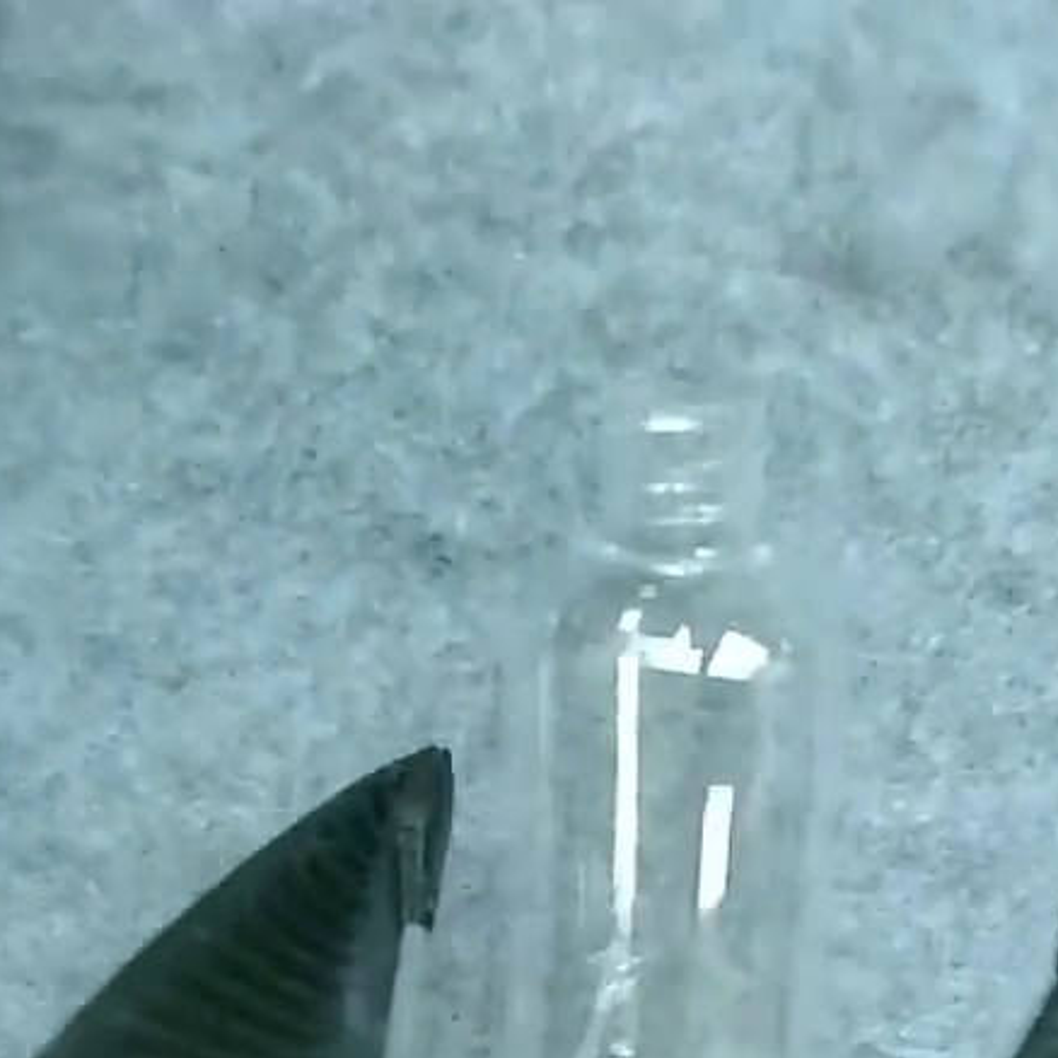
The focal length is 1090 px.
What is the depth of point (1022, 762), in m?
0.16
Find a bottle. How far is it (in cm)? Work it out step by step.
Location: (670, 730)
Edges: (522, 763), (827, 763)
Size in pixels = 827 - 522 = 305 px
Physical size ≈ 4.4 cm
Depth = focal length × physical size / size in pixels = 1090 × 4.4 / 305 = 15.7 cm
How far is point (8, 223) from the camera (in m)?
0.13
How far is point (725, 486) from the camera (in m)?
0.14
